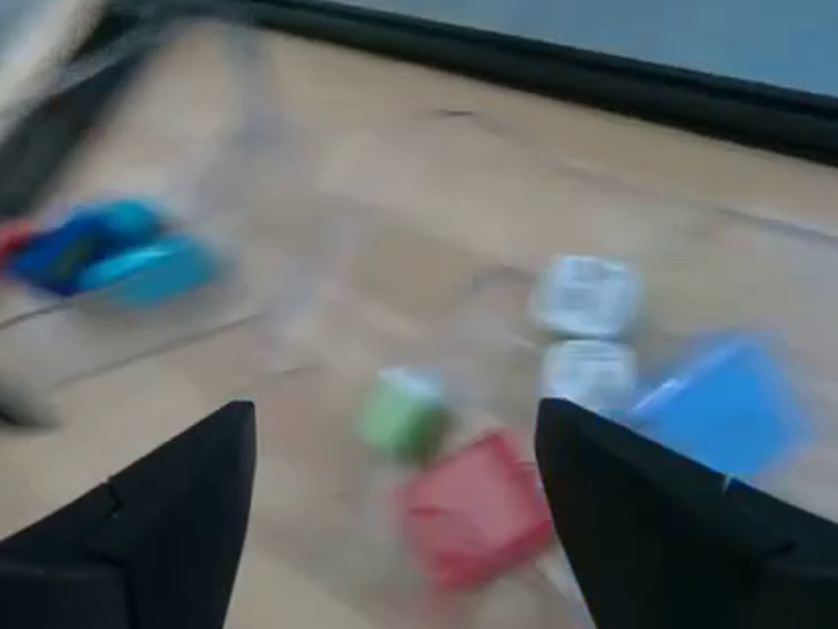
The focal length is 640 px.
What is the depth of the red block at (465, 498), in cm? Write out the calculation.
Physical span ≈ 4.9 cm
Endpoints: (443, 461), (507, 568)
Apparent span = sqrt((507 - 443)^2 + (568 - 461)^2) = 125 px
Distance from the camera = focal length * physical span / apparent span = 640 * 4.9 / 125 = 25.1 cm
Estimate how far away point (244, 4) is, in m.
0.473
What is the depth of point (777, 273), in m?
0.270
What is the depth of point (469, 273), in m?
0.326
